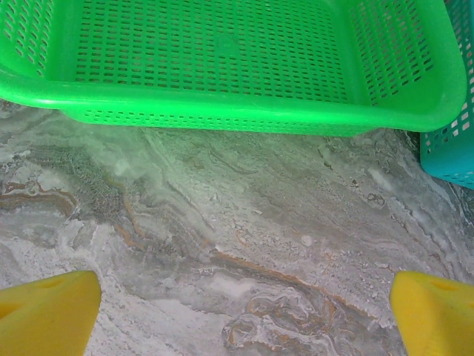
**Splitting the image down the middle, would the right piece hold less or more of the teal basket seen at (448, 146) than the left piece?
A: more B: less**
A

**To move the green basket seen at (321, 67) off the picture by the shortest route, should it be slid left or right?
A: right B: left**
A

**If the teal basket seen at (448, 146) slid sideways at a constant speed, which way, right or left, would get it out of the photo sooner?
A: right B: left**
A

